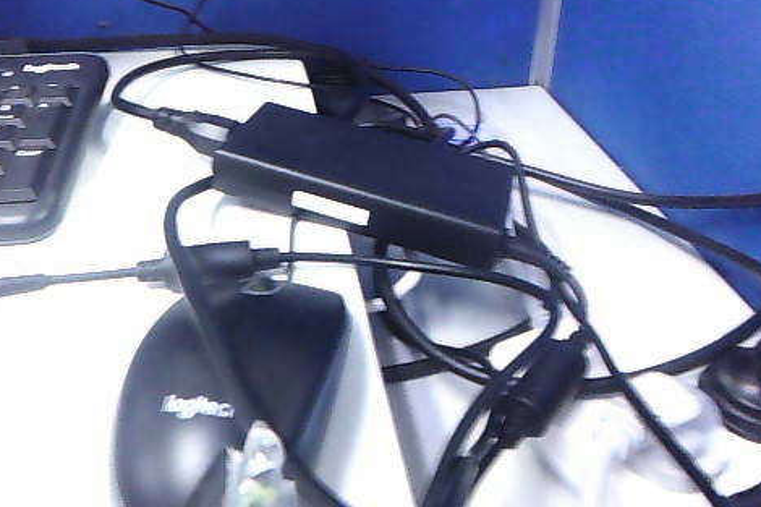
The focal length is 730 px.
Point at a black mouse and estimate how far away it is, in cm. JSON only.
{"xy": [287, 331], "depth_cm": 21.7}
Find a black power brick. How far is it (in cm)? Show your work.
Position in the image: (431, 198)
Edges: (227, 138), (505, 219)
Apparent size = √((505 − 227)² + (219 − 138)²) = 290 px
Actual size ≈ 12.8 cm
Depth = focal length × actual size ÷ apparent size = 730 × 12.8 ÷ 290 = 32.2 cm
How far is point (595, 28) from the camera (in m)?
0.52
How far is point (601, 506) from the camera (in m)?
0.22
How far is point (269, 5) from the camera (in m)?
0.56
